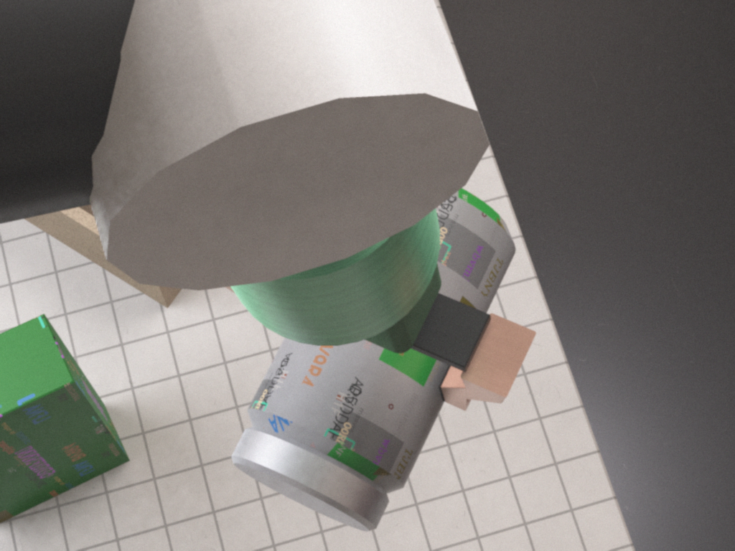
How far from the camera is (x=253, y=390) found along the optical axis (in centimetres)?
87.7

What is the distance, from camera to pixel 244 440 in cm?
50.3

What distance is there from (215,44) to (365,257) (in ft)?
0.372

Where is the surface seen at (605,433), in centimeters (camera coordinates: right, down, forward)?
(28.2, 18.7, 163.3)

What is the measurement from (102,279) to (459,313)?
0.496 meters

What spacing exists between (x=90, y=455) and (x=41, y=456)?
45 millimetres

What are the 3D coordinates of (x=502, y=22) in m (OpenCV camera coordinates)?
(0.179, -0.335, 1.826)

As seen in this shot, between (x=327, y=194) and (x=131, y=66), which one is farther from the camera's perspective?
(x=327, y=194)

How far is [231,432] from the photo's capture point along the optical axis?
0.867 metres

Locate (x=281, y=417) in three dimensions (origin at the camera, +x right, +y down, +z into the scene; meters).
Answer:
(-0.031, 0.050, 0.490)

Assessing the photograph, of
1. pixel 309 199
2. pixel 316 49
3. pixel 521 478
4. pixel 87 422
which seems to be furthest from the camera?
pixel 521 478

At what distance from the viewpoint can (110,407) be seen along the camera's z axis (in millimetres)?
872

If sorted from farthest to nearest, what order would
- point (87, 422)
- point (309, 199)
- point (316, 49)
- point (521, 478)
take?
1. point (521, 478)
2. point (87, 422)
3. point (309, 199)
4. point (316, 49)

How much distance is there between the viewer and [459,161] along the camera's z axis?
0.935 ft

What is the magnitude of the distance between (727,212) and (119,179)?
1.561 metres

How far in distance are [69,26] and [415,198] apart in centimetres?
8.4

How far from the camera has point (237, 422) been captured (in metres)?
0.869

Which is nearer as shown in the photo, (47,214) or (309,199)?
(309,199)

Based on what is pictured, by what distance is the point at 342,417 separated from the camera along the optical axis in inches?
19.13

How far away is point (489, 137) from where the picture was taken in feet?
5.797

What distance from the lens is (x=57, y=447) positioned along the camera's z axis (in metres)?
0.769

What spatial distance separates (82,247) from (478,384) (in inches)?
19.50
